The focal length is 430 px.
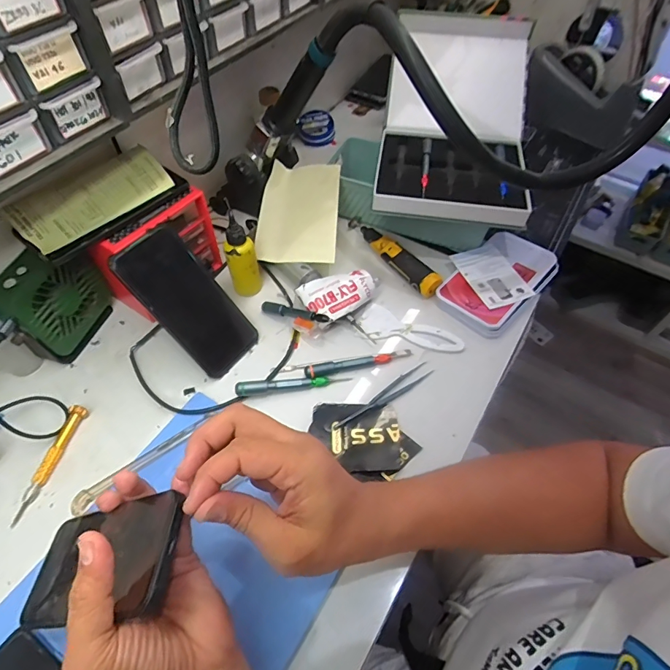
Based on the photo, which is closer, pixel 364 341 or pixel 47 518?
pixel 47 518

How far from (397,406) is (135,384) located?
287 mm

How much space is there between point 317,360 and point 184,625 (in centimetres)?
28.3

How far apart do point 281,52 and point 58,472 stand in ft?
2.042

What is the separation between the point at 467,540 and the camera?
0.329m

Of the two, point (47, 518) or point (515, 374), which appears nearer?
point (47, 518)

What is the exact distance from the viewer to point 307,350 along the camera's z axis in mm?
504

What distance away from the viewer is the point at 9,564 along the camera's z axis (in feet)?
1.225

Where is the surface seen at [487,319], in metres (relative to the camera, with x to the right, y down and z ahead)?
(0.181, -0.019, 0.511)

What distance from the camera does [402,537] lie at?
300mm

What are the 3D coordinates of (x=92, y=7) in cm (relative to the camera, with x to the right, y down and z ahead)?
(-16.9, -22.8, 30.0)

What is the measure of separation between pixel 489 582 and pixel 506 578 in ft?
0.072

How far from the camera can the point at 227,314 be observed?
1.587 ft

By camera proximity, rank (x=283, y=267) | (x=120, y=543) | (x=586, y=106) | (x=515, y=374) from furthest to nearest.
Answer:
(x=515, y=374)
(x=586, y=106)
(x=283, y=267)
(x=120, y=543)

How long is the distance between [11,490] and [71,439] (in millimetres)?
65

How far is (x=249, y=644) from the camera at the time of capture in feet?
1.106

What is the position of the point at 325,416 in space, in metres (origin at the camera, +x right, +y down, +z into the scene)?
(-0.010, 0.085, 0.451)

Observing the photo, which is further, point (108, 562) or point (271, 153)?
point (271, 153)

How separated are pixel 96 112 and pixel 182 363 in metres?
0.262

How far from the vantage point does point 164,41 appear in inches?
14.29

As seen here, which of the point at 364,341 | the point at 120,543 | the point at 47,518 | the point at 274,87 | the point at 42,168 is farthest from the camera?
the point at 274,87

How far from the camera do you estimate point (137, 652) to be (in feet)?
0.777

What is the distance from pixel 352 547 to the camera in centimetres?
27.7
